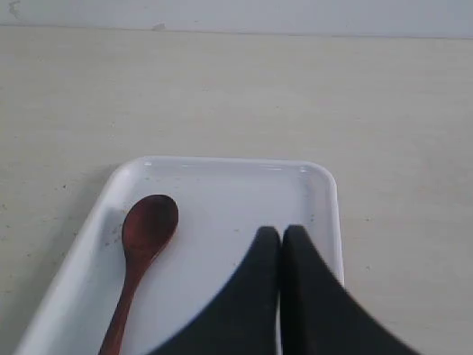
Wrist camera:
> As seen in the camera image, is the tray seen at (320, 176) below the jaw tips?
No.
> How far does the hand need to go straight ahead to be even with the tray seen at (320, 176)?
Only counting the approach direction, the tray seen at (320, 176) is forward of the fingertip plane by 10.2 inches.
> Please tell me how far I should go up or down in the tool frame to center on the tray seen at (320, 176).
The up/down offset of the tray seen at (320, 176) from the tool axis, in the tool frame, is 3.9 inches down.
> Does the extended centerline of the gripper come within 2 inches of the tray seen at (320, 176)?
no
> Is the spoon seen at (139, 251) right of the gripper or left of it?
Relative to my fingers, the spoon seen at (139, 251) is on my left.
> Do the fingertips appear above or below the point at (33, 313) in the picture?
The fingertips appear above the point at (33, 313) in the picture.
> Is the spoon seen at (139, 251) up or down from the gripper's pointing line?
In gripper coordinates, pointing straight at the spoon seen at (139, 251) requires the gripper to move down.
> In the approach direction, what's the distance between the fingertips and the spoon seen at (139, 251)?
The approach-axis offset between the TCP and the spoon seen at (139, 251) is 6.7 inches.
